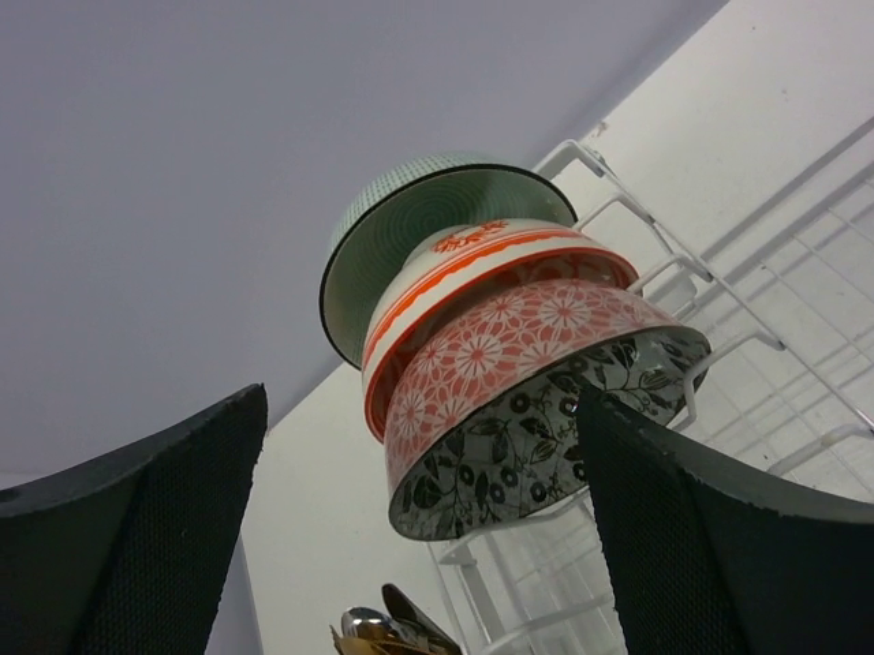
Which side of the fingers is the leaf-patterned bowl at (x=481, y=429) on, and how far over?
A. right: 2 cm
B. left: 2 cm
A. right: 2 cm
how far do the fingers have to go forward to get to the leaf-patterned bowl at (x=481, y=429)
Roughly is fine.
4 cm
